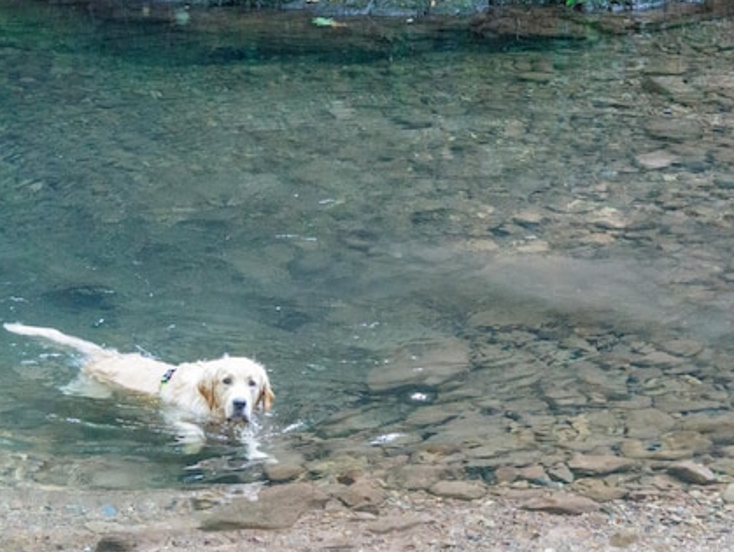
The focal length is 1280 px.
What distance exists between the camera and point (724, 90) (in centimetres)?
1161

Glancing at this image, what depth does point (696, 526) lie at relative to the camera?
5.17 m

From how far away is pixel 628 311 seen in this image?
24.3ft

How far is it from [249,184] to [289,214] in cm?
73

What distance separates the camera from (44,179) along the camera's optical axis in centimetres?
978

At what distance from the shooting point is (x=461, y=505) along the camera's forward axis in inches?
216

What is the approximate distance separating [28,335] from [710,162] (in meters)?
5.37

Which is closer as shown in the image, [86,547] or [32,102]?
[86,547]

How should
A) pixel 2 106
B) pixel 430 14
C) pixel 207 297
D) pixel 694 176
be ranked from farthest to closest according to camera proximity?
pixel 430 14 > pixel 2 106 > pixel 694 176 > pixel 207 297

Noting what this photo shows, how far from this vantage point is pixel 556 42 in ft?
44.4

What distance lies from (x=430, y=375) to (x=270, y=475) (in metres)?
1.22

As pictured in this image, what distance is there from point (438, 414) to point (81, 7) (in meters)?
10.7

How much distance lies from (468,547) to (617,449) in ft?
3.82

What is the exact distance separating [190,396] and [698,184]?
15.1ft

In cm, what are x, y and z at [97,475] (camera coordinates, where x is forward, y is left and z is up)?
(589, 124, -92)

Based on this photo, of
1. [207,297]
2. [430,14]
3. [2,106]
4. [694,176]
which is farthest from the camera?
[430,14]

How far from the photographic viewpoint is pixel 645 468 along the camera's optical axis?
573cm

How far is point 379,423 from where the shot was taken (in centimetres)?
633

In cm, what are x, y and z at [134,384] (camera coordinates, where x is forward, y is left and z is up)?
(664, 121, -56)

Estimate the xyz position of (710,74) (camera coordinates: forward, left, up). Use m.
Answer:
(12.11, -3.23, 1.89)

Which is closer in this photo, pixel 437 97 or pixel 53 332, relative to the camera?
pixel 53 332

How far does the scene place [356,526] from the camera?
210 inches

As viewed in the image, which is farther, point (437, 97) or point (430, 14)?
point (430, 14)
